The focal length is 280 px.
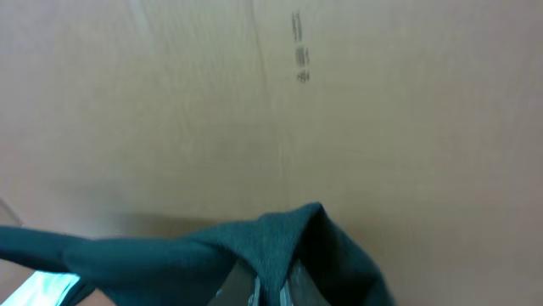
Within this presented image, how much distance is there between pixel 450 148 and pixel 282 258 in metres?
0.339

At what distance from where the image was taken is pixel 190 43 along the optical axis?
35.1 cm

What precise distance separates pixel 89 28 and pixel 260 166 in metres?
0.309

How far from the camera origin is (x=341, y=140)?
0.366 m

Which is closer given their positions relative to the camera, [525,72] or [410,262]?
[525,72]

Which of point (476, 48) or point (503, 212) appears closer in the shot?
point (476, 48)

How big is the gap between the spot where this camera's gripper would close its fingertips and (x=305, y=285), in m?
0.035

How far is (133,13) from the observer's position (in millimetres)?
349

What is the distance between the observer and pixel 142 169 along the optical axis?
19.73 inches

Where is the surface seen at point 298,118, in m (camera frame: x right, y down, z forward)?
(0.039, -0.044, 0.366)

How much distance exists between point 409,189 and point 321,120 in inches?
6.16

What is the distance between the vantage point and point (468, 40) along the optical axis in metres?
0.273

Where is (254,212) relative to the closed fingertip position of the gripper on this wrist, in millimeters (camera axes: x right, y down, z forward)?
(-25, 72, 387)

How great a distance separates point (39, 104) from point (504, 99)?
0.694 meters

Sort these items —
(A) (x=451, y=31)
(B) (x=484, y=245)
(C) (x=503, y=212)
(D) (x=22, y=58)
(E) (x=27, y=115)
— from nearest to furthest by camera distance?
(A) (x=451, y=31)
(C) (x=503, y=212)
(B) (x=484, y=245)
(D) (x=22, y=58)
(E) (x=27, y=115)

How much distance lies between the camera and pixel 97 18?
0.367m

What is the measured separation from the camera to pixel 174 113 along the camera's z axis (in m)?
0.414

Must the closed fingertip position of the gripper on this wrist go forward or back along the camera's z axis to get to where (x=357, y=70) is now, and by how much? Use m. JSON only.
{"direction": "forward", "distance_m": 0.221}

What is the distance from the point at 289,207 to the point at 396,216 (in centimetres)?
16.2

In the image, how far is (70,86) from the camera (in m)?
0.443

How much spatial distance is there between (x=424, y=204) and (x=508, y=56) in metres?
0.201

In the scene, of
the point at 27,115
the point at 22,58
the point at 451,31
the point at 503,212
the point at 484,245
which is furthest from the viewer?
the point at 27,115

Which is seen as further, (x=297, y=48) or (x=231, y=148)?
(x=231, y=148)

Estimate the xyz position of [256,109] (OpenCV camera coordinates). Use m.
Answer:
(-0.017, -0.058, 0.374)

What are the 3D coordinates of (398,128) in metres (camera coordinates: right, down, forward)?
(0.159, -0.028, 0.338)

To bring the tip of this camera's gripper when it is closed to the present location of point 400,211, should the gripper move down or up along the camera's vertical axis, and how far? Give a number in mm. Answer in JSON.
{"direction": "down", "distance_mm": 51}

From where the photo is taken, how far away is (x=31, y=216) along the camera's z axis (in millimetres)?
749
